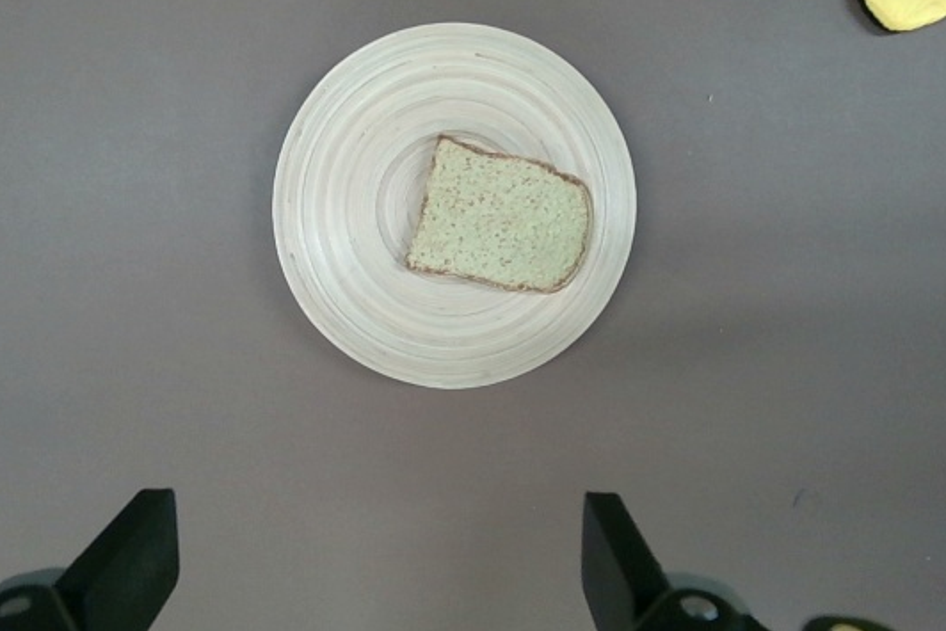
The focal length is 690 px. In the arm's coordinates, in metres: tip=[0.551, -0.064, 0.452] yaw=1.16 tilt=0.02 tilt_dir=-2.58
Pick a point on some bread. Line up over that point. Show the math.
Bread: at (498, 215)
Going straight down, the gripper lands at: (420, 304)
Gap right in the picture ≈ 0.068 m
Gap up in the picture ≈ 0.077 m
Picture right, in the arm's axes = (cos(yaw), sin(yaw)) = (cos(1.16), sin(1.16)) = (0.399, 0.917)
Picture up, in the arm's axes = (-sin(yaw), cos(yaw)) = (-0.917, 0.399)
Move = gap right × picture right + gap up × picture up = 0.068 × (0.399, 0.917) + 0.077 × (-0.917, 0.399) = (-0.043, 0.093) m
Target = tip + move = (0.551, -0.064) + (-0.043, 0.093) = (0.508, 0.029) m
Distance to move = √((-0.043)² + 0.093²) = 0.102 m
Already lined up (within 0.02 m)? 0.102 ≥ 0.02, so no
